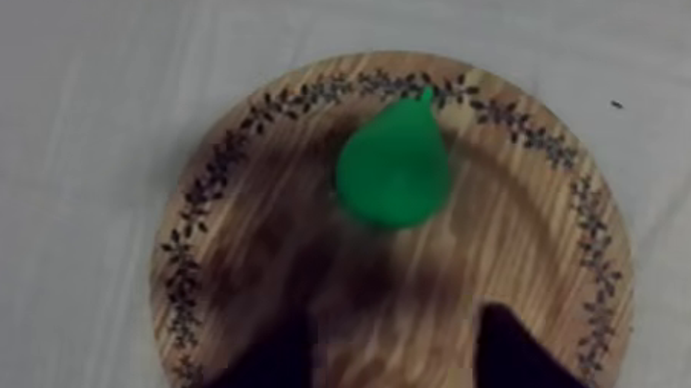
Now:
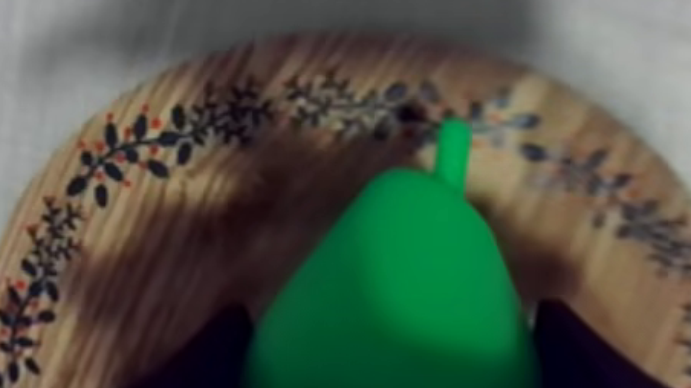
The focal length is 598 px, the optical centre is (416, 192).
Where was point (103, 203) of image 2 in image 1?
[260, 133]
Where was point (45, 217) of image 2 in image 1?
[225, 140]
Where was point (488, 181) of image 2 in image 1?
[456, 120]
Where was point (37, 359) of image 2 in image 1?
[206, 223]
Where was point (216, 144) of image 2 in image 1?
[323, 103]
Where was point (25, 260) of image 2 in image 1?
[209, 164]
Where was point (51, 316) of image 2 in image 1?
[220, 195]
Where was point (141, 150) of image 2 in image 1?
[284, 106]
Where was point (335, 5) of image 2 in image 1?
[380, 41]
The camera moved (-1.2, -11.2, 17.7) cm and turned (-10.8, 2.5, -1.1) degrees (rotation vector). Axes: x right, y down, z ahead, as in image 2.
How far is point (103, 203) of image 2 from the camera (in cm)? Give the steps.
Match in image 1: (260, 133)
Lens distortion: too large to triangulate
Depth: about 17.5 cm
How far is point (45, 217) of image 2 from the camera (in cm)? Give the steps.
Match in image 1: (225, 140)
Lens distortion: too large to triangulate
Depth: about 17.3 cm
